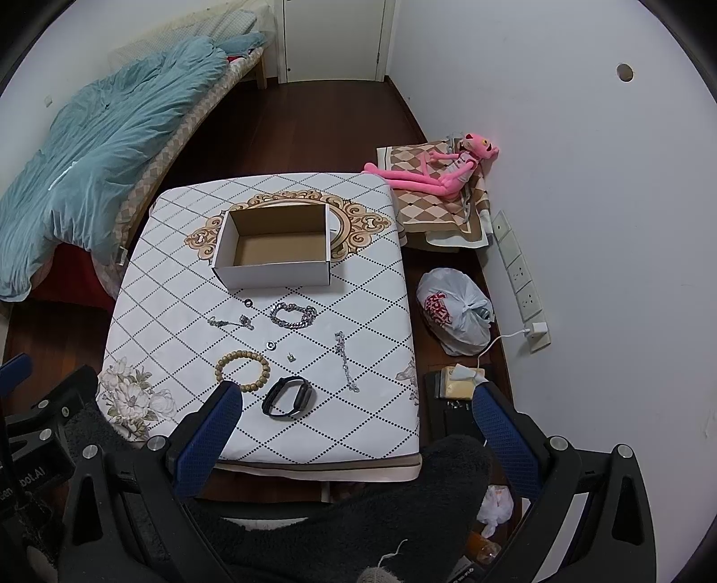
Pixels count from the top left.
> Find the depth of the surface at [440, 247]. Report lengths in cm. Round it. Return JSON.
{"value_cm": 92}
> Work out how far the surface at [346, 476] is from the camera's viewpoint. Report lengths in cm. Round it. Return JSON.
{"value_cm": 34}
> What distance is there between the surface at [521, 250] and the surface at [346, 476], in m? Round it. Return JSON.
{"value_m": 0.73}
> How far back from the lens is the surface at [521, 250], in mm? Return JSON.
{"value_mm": 692}
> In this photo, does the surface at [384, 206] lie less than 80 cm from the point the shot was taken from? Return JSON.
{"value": true}
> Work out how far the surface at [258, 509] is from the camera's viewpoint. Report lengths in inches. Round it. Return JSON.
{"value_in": 13}
